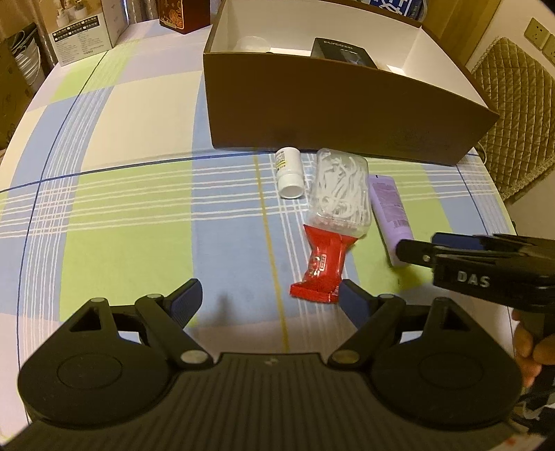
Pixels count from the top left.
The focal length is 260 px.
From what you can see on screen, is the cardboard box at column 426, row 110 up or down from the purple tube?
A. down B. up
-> B.
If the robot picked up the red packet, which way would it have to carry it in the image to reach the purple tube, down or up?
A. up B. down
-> A.
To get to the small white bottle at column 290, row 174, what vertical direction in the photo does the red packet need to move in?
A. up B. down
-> A.
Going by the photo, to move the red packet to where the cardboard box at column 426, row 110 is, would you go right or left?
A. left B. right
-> B.
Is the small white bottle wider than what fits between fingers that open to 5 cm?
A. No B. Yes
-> A.
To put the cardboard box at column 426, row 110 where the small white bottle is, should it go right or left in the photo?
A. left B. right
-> A.
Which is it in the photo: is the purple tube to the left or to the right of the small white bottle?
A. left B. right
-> B.
